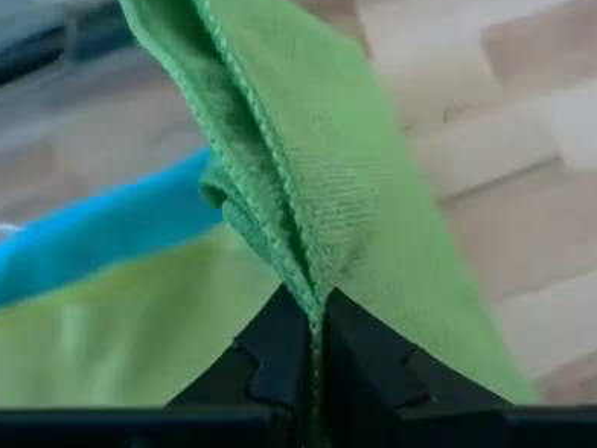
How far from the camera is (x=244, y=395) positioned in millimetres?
61

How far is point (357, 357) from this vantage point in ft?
0.238

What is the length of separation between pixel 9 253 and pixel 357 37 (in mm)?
201

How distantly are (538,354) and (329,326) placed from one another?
0.188 metres

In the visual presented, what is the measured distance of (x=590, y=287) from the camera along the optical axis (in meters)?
0.240

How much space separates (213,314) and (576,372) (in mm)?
169

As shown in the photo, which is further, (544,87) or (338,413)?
(544,87)

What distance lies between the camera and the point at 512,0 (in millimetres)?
258

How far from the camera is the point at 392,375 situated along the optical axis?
67mm

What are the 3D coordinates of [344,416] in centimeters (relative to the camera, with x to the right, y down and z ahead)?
(0.7, 3.0, 7.8)

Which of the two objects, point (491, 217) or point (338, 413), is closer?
point (338, 413)

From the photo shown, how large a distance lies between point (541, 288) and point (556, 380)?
42 mm

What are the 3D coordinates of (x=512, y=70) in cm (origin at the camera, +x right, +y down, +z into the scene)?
(10.7, -7.7, 25.3)

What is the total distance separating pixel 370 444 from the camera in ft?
0.216

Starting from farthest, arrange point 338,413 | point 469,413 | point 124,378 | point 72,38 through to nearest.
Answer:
point 72,38, point 124,378, point 338,413, point 469,413

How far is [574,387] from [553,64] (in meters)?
0.156

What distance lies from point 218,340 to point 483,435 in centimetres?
19.2

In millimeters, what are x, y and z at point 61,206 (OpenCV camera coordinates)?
(-119, -9, 239)

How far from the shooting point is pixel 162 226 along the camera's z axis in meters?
0.227

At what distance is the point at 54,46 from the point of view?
248mm

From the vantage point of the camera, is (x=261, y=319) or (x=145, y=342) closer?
(x=261, y=319)

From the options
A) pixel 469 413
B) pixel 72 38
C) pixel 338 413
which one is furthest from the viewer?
pixel 72 38

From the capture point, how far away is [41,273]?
222mm
